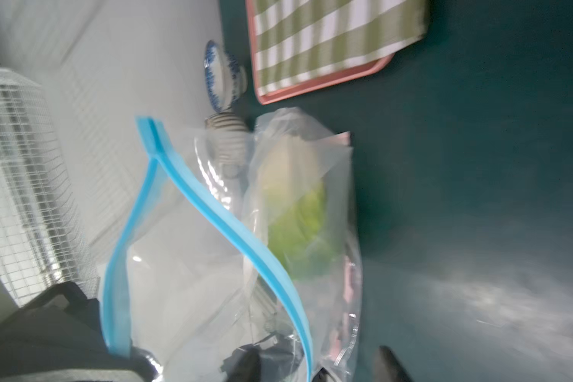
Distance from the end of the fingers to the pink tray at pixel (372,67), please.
255 millimeters
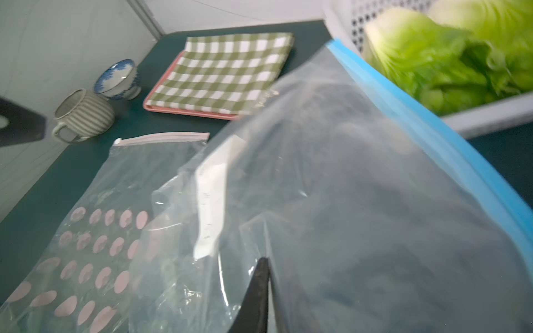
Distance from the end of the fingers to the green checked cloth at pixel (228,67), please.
442 millimeters
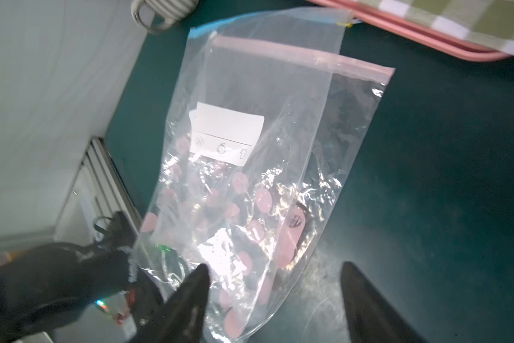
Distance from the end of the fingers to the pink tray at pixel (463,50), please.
209 millimeters
